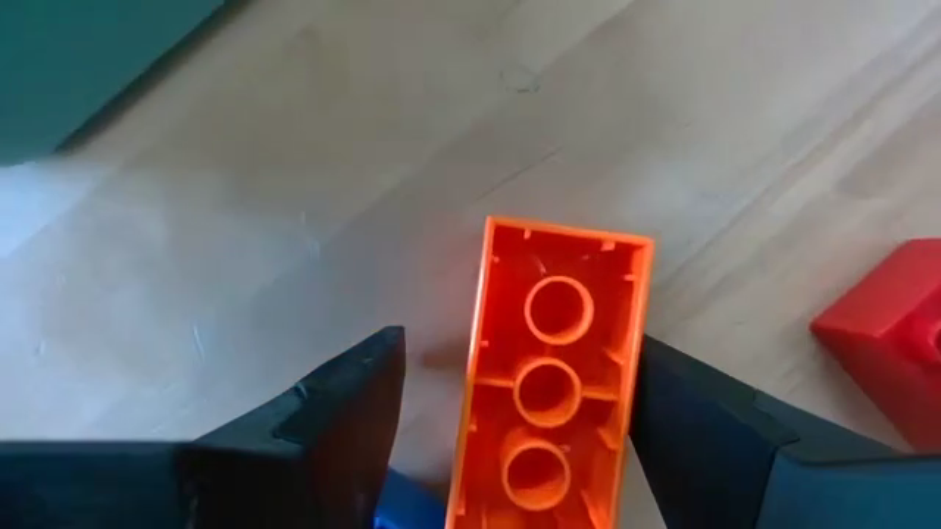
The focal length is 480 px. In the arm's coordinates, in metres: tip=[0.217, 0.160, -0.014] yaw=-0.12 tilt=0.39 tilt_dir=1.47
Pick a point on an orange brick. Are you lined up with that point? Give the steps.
Orange brick: at (552, 382)
Where the gripper would land: (517, 352)
Gap right in the image: about 0.005 m
Gap up in the image: about -0.003 m
Image right, in the arm's axes = (cos(yaw), sin(yaw)) = (cos(-0.12), sin(-0.12)) = (0.993, -0.120)
Image up, in the arm's axes = (-sin(yaw), cos(yaw)) = (0.120, 0.993)
Move = gap right * image right + gap up * image up = 0.005 * (0.993, -0.120) + (-0.003) * (0.120, 0.993) = (0.005, -0.004) m
Goal = tip + move = (0.217, 0.160) + (0.005, -0.004) = (0.222, 0.156) m
Distance to move = sqrt(0.005^2 + (-0.004)^2) = 0.006 m
Lined up (within 0.02 m)? 0.006 < 0.02, so yes
